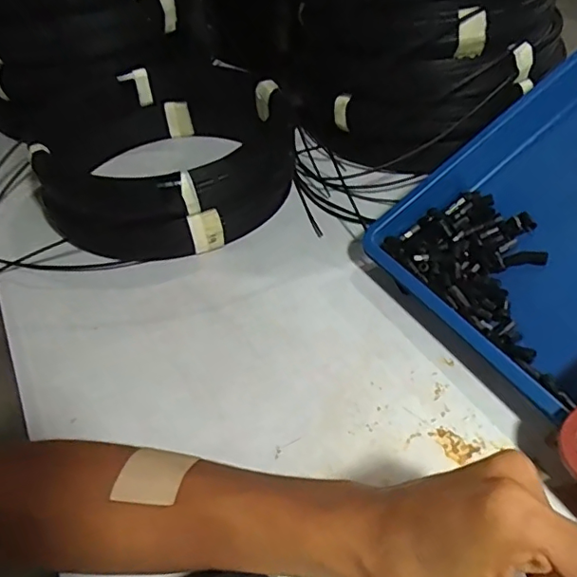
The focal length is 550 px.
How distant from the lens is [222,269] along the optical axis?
50.8 centimetres

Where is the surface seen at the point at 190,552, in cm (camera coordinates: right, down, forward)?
(-4.9, 13.1, 27.0)

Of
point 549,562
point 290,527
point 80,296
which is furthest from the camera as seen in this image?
point 80,296

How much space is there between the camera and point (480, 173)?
491mm

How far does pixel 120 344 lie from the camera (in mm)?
446

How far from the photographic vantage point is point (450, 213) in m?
0.485

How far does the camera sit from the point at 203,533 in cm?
26.5

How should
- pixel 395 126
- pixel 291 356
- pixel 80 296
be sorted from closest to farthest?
pixel 291 356 → pixel 80 296 → pixel 395 126

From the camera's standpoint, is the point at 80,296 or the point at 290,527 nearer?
the point at 290,527

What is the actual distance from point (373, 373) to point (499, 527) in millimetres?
207

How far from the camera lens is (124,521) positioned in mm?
272

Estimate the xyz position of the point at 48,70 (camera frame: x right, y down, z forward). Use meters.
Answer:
(-0.283, -0.257, 0.644)

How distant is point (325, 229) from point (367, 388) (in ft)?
0.640

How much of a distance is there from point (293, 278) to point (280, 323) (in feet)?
0.181

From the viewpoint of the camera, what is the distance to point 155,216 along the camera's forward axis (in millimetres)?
488

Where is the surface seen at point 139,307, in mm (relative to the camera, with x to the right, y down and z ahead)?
(-130, 16, 477)

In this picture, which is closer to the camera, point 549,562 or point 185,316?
point 549,562

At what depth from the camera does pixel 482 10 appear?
490 mm

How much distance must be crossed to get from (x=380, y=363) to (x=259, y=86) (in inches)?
13.48

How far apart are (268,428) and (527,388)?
0.175 m

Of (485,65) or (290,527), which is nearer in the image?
(290,527)

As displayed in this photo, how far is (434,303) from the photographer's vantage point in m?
0.430

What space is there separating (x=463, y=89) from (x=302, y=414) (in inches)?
13.86
